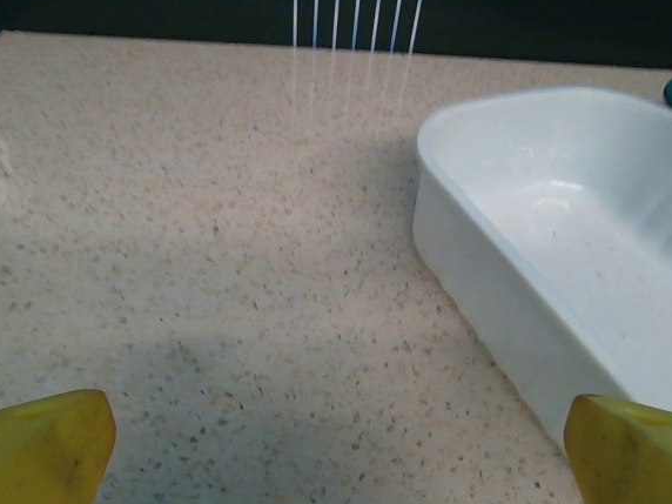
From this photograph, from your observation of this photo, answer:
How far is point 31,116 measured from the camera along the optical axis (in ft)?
1.024

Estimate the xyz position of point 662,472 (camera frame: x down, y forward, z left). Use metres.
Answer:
(0.033, 0.068, -0.049)

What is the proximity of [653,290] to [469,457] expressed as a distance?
0.477 ft

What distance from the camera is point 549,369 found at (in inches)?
6.38

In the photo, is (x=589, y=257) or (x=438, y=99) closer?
(x=589, y=257)

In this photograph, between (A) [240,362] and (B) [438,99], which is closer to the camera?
(A) [240,362]

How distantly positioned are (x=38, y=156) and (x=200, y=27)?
20.2 cm

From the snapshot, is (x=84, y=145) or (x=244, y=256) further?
(x=84, y=145)

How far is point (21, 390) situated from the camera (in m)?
0.180

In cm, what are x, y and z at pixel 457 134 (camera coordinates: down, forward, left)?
(-6.1, 23.9, -6.3)

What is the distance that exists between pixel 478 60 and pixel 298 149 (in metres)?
0.234

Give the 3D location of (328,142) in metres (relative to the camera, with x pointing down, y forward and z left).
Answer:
(-0.076, 0.318, 0.005)

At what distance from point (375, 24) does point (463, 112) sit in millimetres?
228

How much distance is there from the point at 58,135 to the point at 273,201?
158 millimetres

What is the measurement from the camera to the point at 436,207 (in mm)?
200

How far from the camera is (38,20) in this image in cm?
39.9

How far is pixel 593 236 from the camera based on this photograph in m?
0.266

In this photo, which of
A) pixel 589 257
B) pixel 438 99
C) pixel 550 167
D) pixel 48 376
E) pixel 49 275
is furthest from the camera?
pixel 438 99

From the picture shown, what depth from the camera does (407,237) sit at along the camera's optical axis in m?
0.258

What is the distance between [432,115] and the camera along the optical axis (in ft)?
0.737

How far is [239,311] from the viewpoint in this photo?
21.5 cm

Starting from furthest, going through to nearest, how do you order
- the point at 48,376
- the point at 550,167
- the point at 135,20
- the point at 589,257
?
the point at 135,20 → the point at 550,167 → the point at 589,257 → the point at 48,376

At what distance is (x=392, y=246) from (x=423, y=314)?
4.6cm
